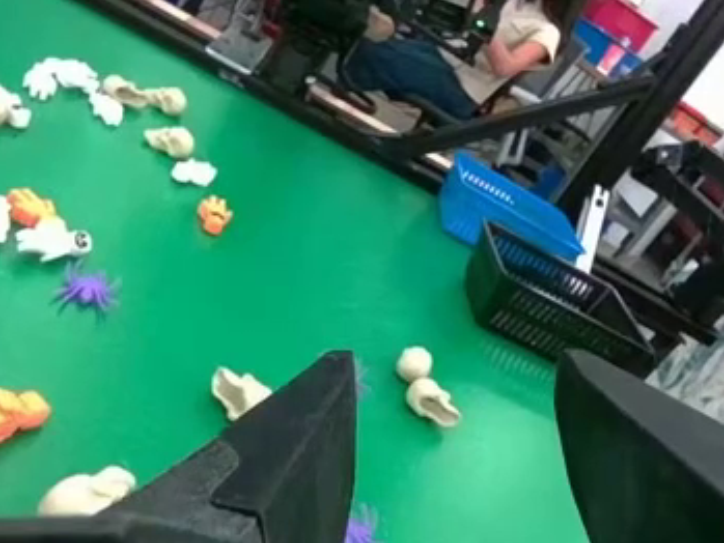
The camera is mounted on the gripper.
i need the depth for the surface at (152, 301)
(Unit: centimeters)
36.1 centimeters
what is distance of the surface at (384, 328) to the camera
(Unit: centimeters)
47.0 centimeters
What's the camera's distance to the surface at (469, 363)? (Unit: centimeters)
49.8 centimeters
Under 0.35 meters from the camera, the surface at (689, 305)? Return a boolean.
false
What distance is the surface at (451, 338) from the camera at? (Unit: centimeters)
51.0 centimeters
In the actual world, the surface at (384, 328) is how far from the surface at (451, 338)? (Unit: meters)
0.067 meters
